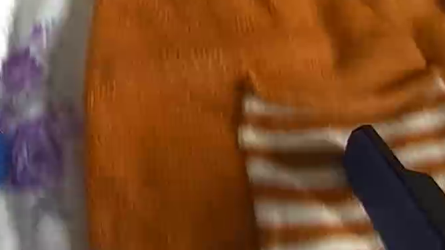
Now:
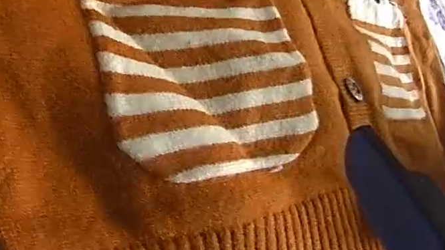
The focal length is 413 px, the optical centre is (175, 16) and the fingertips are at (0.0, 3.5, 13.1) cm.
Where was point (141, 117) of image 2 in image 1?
out of view
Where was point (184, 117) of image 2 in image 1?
out of view
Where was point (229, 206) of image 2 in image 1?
out of view
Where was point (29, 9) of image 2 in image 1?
[179, 160]
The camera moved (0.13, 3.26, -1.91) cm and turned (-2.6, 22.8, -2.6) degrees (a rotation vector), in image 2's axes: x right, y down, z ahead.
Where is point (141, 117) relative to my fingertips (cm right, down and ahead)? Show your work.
In image 1: out of view, so can't triangulate
Depth by eye ≈ 11.6 cm
Right of the camera = (x − centre x) × depth / focal length = (141 − 175) × 11.6 / 413 = -1.0 cm
Down from the camera = (y − centre y) × depth / focal length = (117 − 16) × 11.6 / 413 = 2.8 cm
From the fingertips = (right, down, depth) − fingertips = (-1.0, 2.8, 11.6) − (0.0, 3.5, 13.1) = (-1.0, -0.7, -1.5) cm
If I closed now, would that point be between the fingertips? yes
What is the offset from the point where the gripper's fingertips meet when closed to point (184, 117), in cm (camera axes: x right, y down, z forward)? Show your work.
In image 1: out of view, so can't triangulate
Depth by eye ≈ 12.2 cm
Right of the camera = (x − centre x) × depth / focal length = (184 − 175) × 12.2 / 413 = 0.3 cm
Down from the camera = (y − centre y) × depth / focal length = (117 − 16) × 12.2 / 413 = 3.0 cm
From the fingertips = (right, down, depth) − fingertips = (0.3, 3.0, 12.2) − (0.0, 3.5, 13.1) = (0.3, -0.5, -0.9) cm
If I closed now, would that point be between the fingertips? yes
